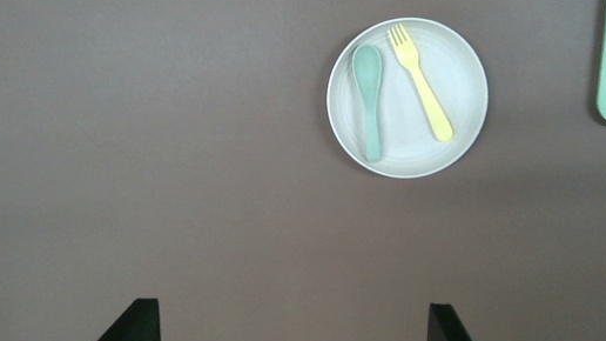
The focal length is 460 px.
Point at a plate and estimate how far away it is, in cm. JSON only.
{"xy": [451, 66], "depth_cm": 57.7}
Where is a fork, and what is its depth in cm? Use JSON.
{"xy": [404, 46], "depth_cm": 57.4}
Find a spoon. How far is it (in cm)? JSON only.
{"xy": [368, 60], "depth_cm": 57.0}
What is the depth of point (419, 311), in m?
0.636
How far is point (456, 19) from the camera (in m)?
0.570
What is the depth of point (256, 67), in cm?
59.1
